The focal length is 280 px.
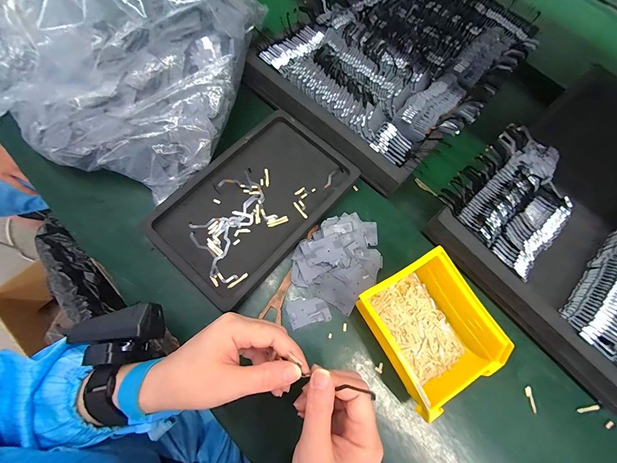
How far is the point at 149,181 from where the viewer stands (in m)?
0.367

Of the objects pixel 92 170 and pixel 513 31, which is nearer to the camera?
pixel 92 170

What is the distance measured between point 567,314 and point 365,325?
8.96 inches

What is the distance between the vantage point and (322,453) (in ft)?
0.630

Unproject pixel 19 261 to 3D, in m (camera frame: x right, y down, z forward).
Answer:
(-1.318, 0.138, 1.277)

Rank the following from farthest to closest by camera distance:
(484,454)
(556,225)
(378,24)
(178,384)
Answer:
(378,24), (556,225), (484,454), (178,384)

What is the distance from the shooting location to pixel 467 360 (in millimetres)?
313

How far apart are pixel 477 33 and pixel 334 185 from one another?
356 mm

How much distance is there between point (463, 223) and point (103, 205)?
468 millimetres

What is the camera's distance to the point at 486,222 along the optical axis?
0.324m

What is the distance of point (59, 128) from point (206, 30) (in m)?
0.219

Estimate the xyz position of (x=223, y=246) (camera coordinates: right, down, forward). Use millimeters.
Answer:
(-104, 18, 345)

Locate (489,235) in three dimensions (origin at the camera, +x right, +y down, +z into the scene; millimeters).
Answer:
(205, 5, 317)

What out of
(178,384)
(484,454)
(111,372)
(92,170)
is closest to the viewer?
(178,384)

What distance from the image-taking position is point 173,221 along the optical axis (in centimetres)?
35.3

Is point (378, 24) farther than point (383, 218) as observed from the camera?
Yes

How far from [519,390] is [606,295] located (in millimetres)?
142

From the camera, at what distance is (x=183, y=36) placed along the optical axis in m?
0.368

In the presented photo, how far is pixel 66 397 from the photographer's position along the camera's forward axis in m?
0.222

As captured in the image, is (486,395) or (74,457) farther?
(486,395)

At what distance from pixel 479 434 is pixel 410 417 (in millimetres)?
77

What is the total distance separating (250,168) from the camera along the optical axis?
382 mm

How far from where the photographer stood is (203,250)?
1.122ft
